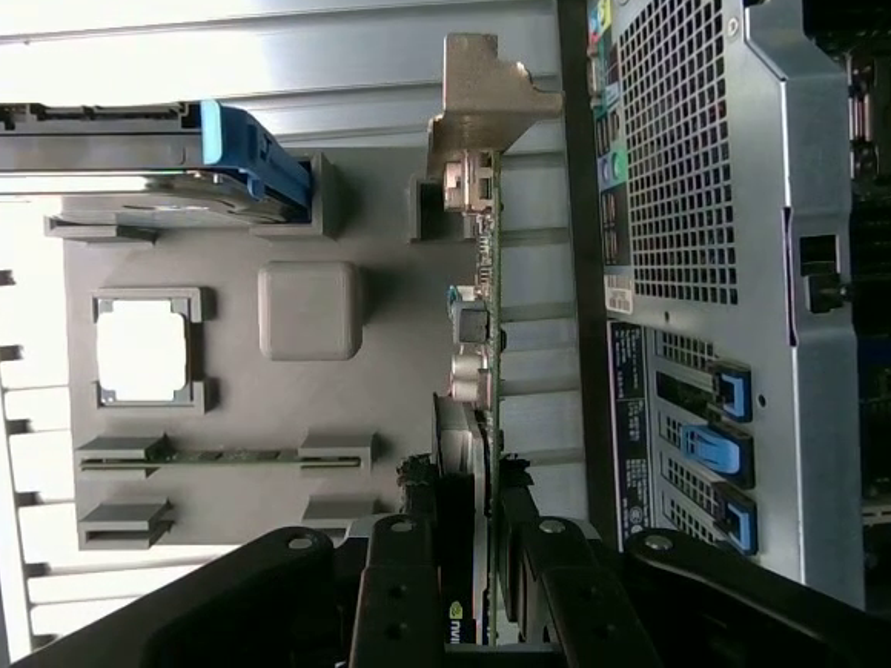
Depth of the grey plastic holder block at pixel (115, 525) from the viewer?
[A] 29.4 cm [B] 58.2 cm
A
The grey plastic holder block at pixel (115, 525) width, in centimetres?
2.3 cm.
